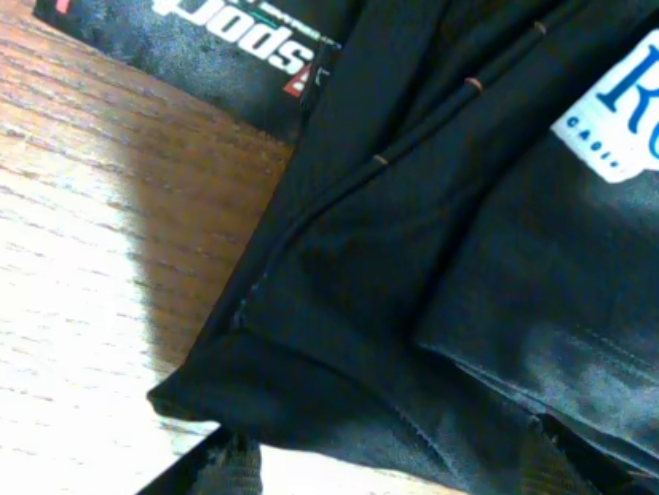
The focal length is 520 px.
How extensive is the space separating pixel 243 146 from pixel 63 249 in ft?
0.124

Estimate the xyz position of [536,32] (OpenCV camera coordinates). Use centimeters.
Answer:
(3.4, -3.5, 8.3)

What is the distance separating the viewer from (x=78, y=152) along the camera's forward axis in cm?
9.7

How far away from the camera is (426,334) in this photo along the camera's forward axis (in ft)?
0.327

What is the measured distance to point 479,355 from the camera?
10.1 centimetres

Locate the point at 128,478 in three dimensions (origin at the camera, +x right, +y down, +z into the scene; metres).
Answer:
(-0.042, 0.049, 0.113)

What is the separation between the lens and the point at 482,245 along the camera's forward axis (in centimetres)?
9.5

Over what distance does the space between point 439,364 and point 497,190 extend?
37mm

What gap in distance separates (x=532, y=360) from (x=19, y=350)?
3.94 inches

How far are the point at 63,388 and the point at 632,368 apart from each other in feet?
0.391

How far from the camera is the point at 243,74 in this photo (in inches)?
3.69

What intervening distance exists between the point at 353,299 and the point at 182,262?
0.110 ft

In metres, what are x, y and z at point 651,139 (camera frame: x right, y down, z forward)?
(0.058, -0.019, 0.087)

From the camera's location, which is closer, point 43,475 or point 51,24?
point 51,24

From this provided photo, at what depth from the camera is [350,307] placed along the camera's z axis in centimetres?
9.9

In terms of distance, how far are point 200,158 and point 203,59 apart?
0.017m

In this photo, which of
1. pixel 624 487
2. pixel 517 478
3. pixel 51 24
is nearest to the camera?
pixel 624 487

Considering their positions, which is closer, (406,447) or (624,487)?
(624,487)

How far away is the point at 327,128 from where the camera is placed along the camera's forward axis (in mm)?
91

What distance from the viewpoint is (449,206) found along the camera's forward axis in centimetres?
9.4

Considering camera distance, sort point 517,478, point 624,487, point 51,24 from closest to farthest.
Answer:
point 624,487, point 51,24, point 517,478

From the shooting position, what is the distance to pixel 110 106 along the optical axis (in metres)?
0.095
